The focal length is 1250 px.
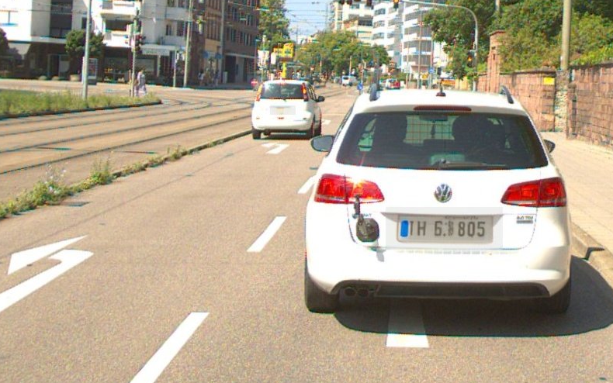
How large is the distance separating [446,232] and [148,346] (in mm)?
1791

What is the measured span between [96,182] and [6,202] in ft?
11.9

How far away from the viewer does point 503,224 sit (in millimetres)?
7062

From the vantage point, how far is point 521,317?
7.86m

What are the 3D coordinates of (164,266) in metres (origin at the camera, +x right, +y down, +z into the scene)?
(-1.13, 0.56, 10.27)

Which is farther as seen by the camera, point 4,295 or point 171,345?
point 4,295

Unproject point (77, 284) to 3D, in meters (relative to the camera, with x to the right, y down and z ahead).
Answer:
(-1.67, 0.64, 9.50)

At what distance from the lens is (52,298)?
8.89 metres

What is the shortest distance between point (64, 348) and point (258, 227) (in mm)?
5820

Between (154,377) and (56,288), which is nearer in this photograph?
(154,377)

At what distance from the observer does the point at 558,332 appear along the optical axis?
748cm

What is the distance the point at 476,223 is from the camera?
7108 millimetres

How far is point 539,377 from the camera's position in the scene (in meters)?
6.77

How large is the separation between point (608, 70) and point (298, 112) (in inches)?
334

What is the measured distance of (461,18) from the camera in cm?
7571

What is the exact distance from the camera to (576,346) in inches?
283

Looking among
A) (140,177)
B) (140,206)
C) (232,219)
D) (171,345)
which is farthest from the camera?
(140,177)

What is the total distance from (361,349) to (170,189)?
10400 millimetres

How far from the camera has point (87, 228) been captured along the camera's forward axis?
12956 mm

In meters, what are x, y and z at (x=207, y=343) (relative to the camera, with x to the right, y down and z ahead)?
(-0.56, 0.82, 7.36)

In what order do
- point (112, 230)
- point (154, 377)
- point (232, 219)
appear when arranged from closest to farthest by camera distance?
point (154, 377), point (112, 230), point (232, 219)

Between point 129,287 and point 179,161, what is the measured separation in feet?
44.0

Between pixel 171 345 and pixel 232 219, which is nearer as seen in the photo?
pixel 171 345
